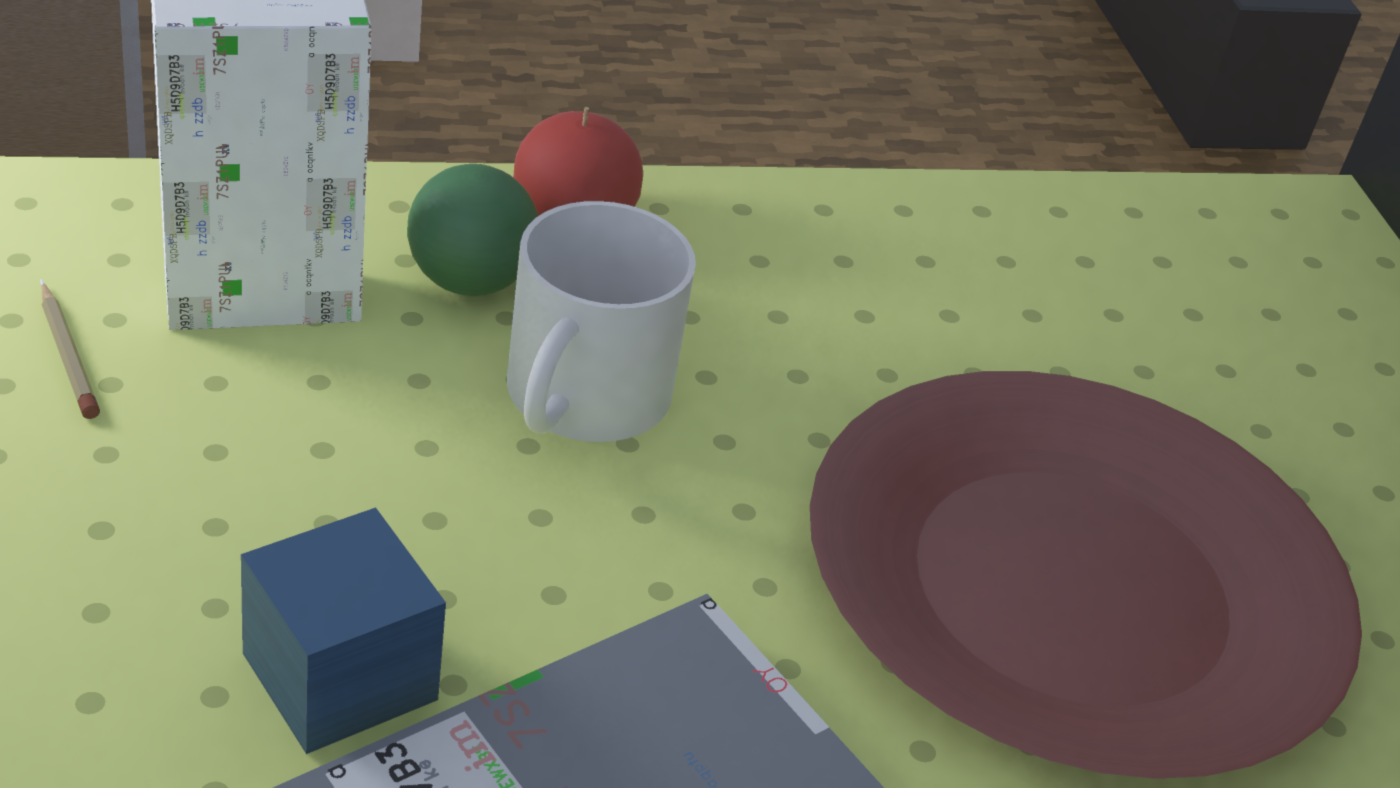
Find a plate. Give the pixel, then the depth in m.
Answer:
(1085, 574), 0.887 m

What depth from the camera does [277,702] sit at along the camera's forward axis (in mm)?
765

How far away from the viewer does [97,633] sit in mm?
784

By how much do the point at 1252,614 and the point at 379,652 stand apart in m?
0.401

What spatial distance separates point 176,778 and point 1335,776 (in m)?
0.480

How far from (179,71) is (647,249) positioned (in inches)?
9.17

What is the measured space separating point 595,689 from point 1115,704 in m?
0.228

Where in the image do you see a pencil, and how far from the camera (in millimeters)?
[69, 354], 896 millimeters

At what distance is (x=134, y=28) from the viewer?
2.028m

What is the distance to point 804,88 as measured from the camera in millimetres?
2857

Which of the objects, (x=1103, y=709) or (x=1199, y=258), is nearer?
(x=1103, y=709)

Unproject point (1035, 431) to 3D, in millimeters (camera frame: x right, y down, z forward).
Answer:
(166, 19, 949)

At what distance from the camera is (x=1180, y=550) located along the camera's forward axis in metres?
0.909

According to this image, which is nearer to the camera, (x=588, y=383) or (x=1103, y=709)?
(x=1103, y=709)

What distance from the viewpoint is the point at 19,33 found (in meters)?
1.793

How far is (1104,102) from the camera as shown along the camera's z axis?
295.2cm

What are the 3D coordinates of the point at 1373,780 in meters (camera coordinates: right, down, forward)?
(0.289, 0.166, 0.822)

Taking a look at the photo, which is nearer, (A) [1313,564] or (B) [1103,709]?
(B) [1103,709]

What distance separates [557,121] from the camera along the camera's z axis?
100.5 centimetres
